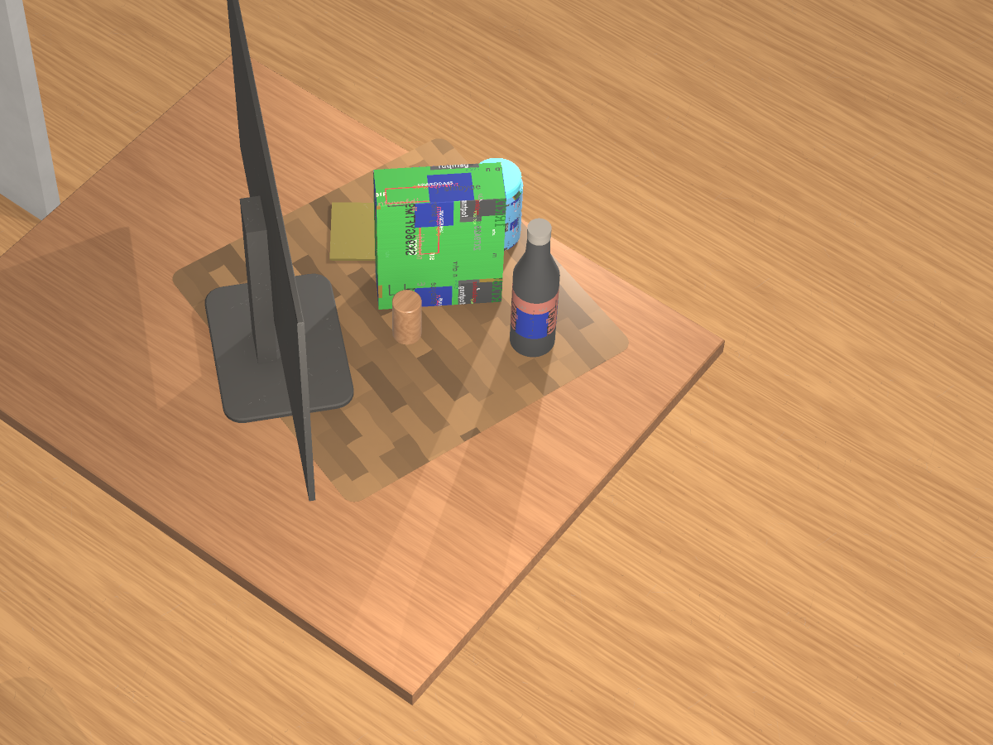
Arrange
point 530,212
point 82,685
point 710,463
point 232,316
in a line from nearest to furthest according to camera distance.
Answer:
point 232,316 < point 82,685 < point 710,463 < point 530,212

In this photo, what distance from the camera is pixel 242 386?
3.097 meters

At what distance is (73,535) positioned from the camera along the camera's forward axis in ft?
12.736

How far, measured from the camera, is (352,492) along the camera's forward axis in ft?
9.902

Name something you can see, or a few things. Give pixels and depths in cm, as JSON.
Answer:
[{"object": "monitor", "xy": [271, 304], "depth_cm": 302.1}, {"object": "bottle", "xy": [534, 294], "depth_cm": 304.0}]

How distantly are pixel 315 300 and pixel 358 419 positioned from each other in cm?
19.4

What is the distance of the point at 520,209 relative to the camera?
3.207 meters

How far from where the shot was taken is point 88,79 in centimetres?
446.6

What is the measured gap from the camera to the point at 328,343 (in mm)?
3140

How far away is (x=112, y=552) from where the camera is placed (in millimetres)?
3865

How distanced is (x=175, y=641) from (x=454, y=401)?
0.893 meters

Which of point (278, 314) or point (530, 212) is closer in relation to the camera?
point (278, 314)

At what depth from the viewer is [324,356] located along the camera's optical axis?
312.9 cm

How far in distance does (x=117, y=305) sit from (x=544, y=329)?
57.1cm

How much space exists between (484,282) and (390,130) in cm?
130.2

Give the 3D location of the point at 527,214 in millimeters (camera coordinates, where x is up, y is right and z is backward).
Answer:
(283, 56, -4302)

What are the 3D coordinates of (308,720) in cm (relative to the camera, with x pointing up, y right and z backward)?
(-53.6, -29.0, -369.7)

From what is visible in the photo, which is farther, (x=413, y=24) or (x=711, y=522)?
(x=413, y=24)
